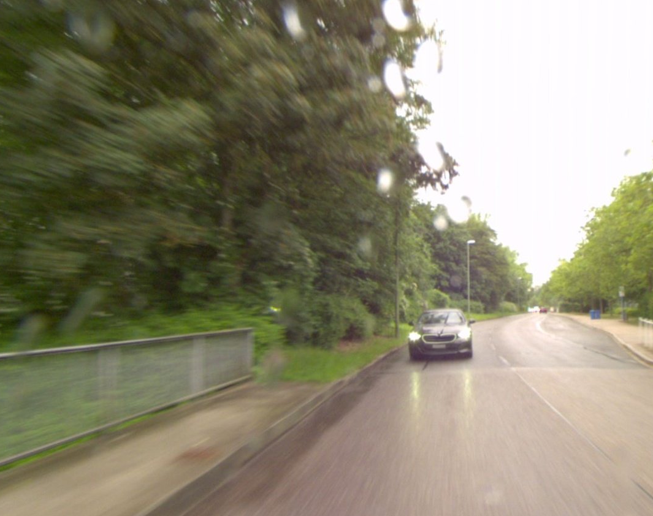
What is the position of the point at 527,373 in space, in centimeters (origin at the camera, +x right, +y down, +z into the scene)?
(536, 305, 1392)

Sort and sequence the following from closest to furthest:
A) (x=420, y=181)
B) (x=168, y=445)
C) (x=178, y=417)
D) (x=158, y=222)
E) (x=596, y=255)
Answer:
1. (x=168, y=445)
2. (x=178, y=417)
3. (x=158, y=222)
4. (x=420, y=181)
5. (x=596, y=255)

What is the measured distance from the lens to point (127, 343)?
33.3ft

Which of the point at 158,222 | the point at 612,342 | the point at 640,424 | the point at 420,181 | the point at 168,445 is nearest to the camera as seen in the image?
the point at 168,445

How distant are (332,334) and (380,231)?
6.55 metres

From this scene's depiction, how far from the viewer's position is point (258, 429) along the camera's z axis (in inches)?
283

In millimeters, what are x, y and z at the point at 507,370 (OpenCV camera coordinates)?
(5112, 3123, 14813)

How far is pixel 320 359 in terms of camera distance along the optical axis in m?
14.1

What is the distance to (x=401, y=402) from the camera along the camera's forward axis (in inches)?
376

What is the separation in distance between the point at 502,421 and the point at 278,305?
21.3ft

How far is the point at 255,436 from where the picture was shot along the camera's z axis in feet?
22.2

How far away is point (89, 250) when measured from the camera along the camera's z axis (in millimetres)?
8802

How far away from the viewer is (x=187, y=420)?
7915 mm

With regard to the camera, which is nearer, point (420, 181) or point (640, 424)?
point (640, 424)

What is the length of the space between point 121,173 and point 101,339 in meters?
3.96

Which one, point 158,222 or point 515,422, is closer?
point 515,422

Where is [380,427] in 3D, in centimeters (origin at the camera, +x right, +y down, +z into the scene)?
(78, 236, 767)

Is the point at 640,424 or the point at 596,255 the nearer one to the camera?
the point at 640,424

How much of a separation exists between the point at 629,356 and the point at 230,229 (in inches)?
566

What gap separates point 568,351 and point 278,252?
46.9ft

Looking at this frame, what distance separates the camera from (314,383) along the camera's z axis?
10496 mm

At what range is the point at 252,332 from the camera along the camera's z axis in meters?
11.9

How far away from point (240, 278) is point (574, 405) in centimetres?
787
